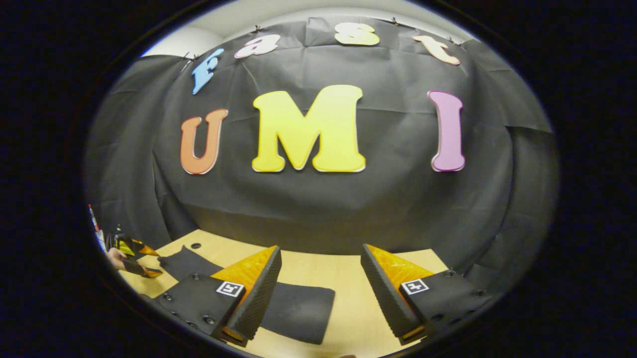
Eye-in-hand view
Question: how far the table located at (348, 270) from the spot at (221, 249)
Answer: 57.1 cm

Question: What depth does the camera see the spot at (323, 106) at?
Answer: 48.6 cm

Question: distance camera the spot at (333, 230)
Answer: 56.2 cm

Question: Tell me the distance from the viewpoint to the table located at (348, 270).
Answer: 50.4 cm

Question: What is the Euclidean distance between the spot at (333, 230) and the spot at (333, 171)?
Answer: 24.2 cm

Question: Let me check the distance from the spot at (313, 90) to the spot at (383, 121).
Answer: 27.3 cm

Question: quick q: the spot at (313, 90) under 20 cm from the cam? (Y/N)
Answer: N

